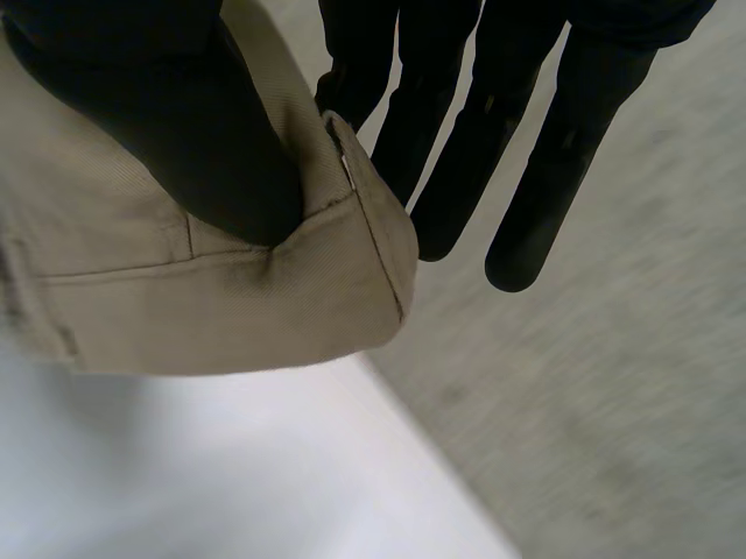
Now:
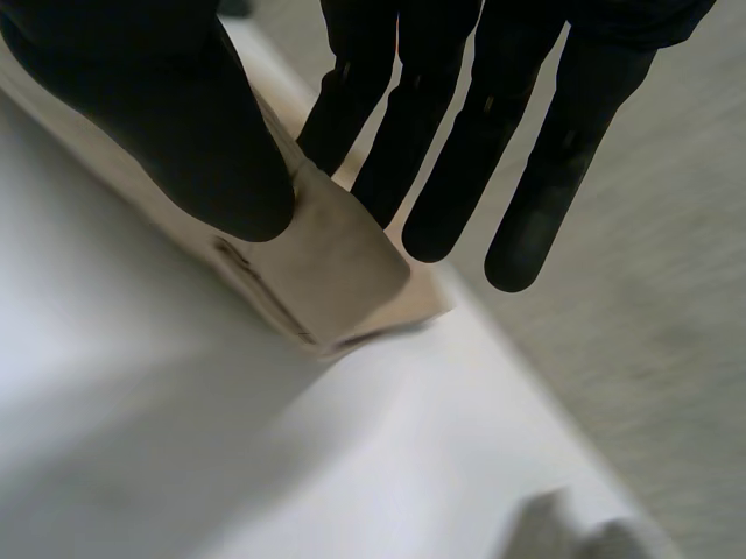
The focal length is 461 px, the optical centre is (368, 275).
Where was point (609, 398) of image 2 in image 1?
[560, 541]
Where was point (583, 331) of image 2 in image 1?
[529, 469]
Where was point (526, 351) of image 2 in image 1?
[476, 489]
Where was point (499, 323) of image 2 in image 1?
[449, 459]
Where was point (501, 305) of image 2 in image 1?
[450, 441]
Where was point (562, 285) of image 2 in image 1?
[506, 422]
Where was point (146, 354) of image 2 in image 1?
out of view
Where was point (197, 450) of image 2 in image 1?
out of view
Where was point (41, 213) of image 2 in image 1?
out of view
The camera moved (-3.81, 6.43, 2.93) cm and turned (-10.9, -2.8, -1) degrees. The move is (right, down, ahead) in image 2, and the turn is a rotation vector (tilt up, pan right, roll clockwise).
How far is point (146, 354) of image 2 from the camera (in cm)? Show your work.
Same point in image 1: out of view, so can't triangulate
Depth by eye ≈ 20.1 cm
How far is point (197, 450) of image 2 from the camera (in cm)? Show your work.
Same point in image 1: out of view, so can't triangulate
Depth by eye ≈ 18.8 cm
